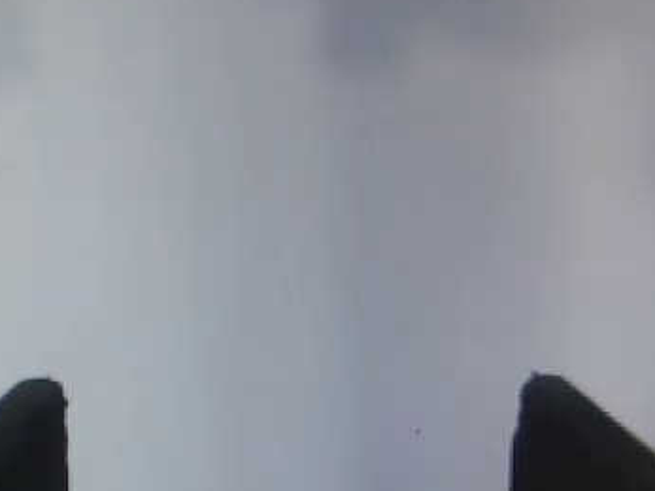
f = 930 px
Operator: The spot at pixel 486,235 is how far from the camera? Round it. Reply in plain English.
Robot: Relative to the camera, the spot at pixel 486,235 sits at a depth of 0.28 metres.
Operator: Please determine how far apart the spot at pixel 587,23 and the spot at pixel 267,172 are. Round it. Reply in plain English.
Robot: Going straight from the spot at pixel 587,23 to the spot at pixel 267,172 covers 0.11 metres.
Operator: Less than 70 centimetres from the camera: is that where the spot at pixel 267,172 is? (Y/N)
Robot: Y
